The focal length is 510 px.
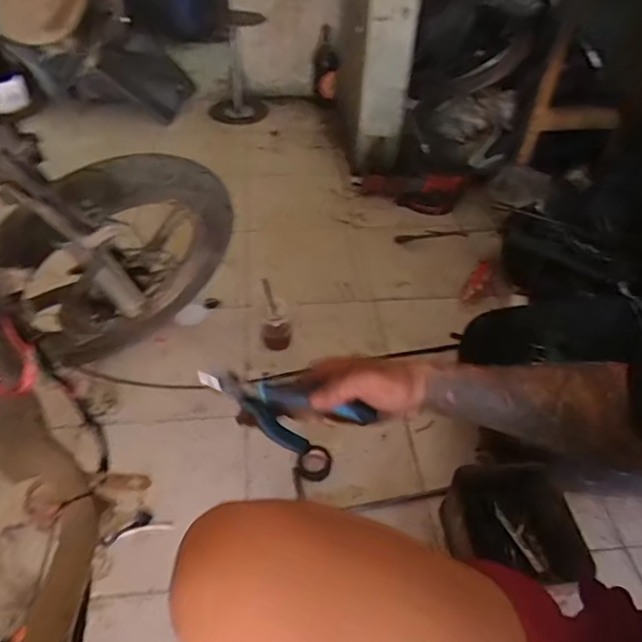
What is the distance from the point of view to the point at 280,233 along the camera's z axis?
1.421m

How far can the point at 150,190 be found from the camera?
0.762 metres

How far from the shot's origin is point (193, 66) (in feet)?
7.384

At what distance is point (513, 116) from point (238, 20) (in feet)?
3.882

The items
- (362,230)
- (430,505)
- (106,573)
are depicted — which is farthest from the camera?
(362,230)

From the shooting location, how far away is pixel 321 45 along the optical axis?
6.860ft

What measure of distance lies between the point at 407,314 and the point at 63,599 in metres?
0.939

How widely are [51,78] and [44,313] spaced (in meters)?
1.613

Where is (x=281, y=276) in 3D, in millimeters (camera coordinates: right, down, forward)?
(-102, -113, 1313)

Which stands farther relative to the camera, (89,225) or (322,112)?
(322,112)

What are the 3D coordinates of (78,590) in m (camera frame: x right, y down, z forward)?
(-0.258, 0.287, 0.544)

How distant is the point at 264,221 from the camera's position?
1.566 meters

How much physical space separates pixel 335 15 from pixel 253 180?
0.678 m

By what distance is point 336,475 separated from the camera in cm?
89.8

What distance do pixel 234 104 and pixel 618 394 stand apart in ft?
7.286

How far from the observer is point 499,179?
65.57 inches

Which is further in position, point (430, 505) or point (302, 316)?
point (302, 316)

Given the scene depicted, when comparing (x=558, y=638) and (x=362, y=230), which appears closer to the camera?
(x=558, y=638)

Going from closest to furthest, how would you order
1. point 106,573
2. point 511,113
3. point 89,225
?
point 89,225
point 106,573
point 511,113

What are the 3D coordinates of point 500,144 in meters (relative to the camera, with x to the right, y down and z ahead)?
(0.606, -0.594, 1.728)

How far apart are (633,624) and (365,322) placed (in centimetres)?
85.4

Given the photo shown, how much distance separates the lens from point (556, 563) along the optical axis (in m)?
0.758

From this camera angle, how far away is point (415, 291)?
1310mm
